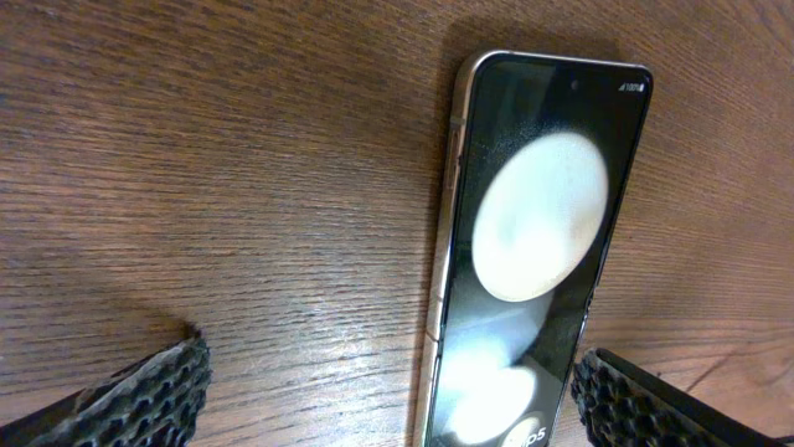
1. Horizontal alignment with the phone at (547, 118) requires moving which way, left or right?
Right
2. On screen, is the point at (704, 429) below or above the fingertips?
Below
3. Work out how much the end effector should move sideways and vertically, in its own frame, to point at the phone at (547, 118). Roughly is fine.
Right 2 inches, up 2 inches
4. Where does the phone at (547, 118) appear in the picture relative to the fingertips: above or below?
Above
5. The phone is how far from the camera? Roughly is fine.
4 inches
